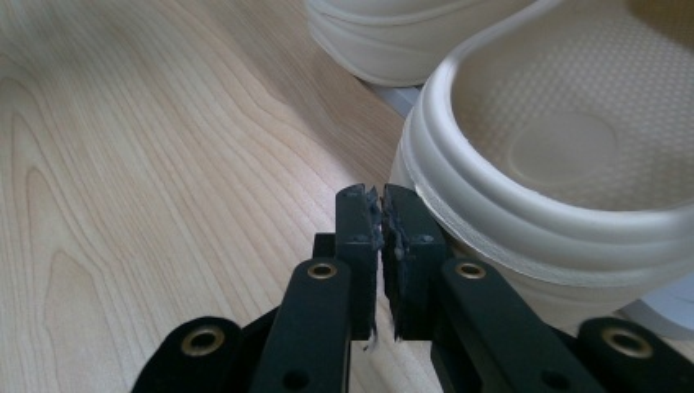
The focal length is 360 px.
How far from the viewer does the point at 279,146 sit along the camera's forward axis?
181mm

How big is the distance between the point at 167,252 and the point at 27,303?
0.061m

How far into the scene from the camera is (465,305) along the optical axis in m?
0.060

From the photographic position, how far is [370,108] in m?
0.189

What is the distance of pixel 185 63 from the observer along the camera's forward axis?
0.722 ft

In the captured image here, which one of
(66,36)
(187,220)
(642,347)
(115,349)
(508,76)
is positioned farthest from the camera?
(66,36)

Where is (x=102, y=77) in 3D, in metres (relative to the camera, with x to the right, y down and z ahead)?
(-0.152, -0.074, 0.219)

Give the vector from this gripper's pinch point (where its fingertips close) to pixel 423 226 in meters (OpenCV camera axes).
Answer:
(0.008, 0.000, -0.034)

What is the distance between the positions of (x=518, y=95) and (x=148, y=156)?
0.175m

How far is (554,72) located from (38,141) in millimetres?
251

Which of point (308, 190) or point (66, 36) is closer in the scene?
point (308, 190)

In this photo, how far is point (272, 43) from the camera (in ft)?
0.729

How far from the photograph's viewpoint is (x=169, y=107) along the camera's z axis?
0.202 metres

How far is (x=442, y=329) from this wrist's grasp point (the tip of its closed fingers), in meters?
0.048

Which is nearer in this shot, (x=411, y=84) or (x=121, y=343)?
(x=121, y=343)

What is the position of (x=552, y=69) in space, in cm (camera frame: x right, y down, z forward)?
(6.0, -3.7, 10.3)

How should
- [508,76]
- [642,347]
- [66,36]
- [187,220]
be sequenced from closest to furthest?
1. [642,347]
2. [508,76]
3. [187,220]
4. [66,36]

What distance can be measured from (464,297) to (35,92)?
0.904 ft

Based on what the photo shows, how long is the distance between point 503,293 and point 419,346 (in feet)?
0.249

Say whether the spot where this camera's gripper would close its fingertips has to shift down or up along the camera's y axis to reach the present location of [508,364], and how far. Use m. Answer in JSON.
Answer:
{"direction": "down", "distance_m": 0.017}

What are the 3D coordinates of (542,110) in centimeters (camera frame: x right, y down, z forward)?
(5.5, -2.4, 10.0)

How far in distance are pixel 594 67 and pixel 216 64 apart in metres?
0.194

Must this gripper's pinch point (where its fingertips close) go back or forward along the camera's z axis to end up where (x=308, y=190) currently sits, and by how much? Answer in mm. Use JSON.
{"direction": "forward", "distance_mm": 55}

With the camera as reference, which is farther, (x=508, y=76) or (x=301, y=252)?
(x=301, y=252)

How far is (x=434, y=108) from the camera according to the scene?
91 mm

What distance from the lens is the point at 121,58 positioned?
0.227m

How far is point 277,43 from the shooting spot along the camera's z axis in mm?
222
